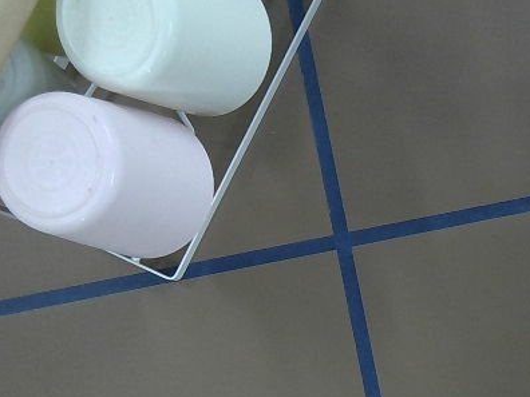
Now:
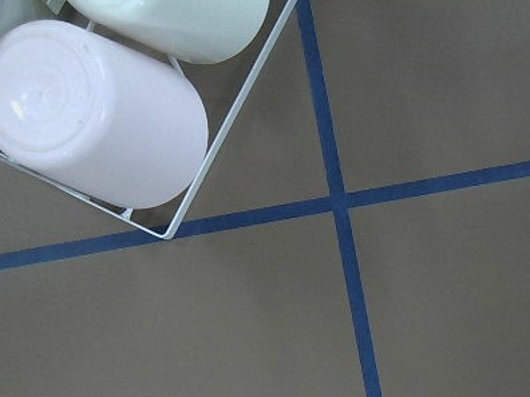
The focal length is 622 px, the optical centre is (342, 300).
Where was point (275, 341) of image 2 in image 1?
[282, 378]
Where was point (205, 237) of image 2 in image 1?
[212, 277]
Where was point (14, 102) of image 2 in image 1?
[26, 171]
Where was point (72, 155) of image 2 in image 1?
[83, 220]
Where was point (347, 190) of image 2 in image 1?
[350, 229]
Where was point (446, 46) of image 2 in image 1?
[445, 86]
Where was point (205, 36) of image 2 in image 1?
[209, 95]
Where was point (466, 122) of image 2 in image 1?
[466, 160]
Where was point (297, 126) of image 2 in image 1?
[301, 167]
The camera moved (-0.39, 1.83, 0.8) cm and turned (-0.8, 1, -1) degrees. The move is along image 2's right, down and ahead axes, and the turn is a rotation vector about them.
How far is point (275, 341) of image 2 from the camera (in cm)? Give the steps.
Match in image 1: (282, 378)
Lens distortion: small
Corrected for the turn = (282, 378) rotated by (0.8, -1, 1) degrees = (270, 368)
Disparity in y = 368 - 341 = 27 px
Pixels from centre = 368 - 300 = 68 px
Depth = (focal length * move down - pixels from centre * move ahead) / disparity = (622 * 1.83 - 68 * 0.8) / 27 = (1138.26 - 54.4) / 27 = 1083.86 / 27 = 40.1 cm
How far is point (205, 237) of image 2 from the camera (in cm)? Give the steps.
Match in image 1: (212, 277)
Lens distortion: small
Corrected for the turn = (212, 277) rotated by (0.8, -1, 1) degrees = (201, 266)
Disparity in y = 266 - 237 = 29 px
Pixels from centre = 266 - 300 = -34 px
Depth = (focal length * move down - pixels from centre * move ahead) / disparity = (622 * 1.83 - (-34) * 0.8) / 29 = (1138.26 - (-27.2)) / 29 = 1165.46 / 29 = 40.2 cm
